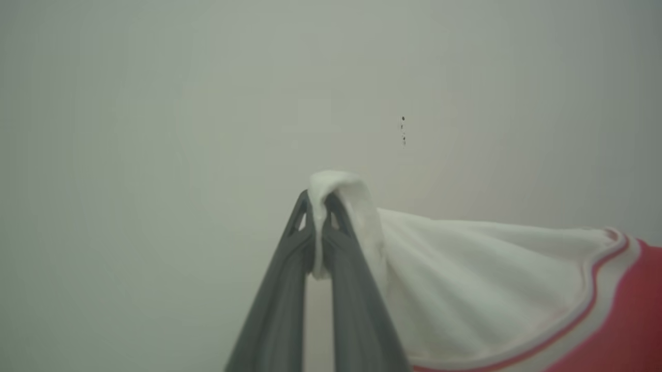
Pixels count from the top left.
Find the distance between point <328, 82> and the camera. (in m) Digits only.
0.503
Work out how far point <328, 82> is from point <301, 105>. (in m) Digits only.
0.073
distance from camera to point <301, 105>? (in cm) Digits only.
49.3
